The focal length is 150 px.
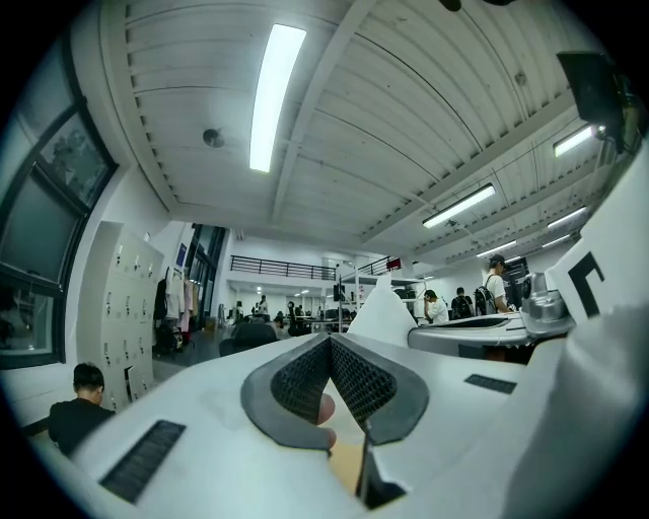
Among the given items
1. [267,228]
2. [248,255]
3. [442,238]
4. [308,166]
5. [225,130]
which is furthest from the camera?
[248,255]

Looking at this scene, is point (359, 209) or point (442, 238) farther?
point (442, 238)

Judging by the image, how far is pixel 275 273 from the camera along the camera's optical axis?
496.1cm

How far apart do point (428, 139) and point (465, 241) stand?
3446mm

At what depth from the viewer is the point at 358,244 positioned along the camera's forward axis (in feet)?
10.293

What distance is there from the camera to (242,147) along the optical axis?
1274 mm

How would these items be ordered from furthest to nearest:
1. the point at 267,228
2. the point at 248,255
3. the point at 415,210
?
the point at 248,255 > the point at 267,228 > the point at 415,210

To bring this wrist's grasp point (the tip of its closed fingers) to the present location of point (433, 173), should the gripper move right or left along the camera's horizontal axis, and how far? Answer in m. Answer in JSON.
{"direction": "right", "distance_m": 1.326}

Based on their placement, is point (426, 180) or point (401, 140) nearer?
point (401, 140)

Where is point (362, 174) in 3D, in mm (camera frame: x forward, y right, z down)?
(1691, 432, -1011)

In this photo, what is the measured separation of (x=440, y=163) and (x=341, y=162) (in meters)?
1.187

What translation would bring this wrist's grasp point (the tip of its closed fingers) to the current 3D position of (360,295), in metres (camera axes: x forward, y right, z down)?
(2.202, 0.517, 0.520)

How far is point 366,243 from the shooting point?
129.11 inches

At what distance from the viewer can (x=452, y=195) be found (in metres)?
1.808

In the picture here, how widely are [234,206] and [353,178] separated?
73.37 inches

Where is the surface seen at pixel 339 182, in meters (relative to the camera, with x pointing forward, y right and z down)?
(1.828, 0.159, -0.962)

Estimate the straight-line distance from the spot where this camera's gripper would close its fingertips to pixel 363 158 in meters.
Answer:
1.822

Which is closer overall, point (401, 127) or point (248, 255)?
point (401, 127)

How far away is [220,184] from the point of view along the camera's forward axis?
5.668 ft

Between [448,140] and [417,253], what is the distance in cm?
316.5

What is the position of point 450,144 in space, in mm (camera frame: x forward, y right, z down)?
(1125, 1310, -1209)

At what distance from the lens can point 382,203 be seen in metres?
2.181

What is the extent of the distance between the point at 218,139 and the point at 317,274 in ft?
15.808

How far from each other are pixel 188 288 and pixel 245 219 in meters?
1.660

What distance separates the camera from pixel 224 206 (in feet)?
7.100

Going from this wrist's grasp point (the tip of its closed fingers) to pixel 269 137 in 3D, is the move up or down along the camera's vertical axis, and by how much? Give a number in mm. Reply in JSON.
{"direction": "up", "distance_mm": 990}

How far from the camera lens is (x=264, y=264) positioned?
487.8 centimetres
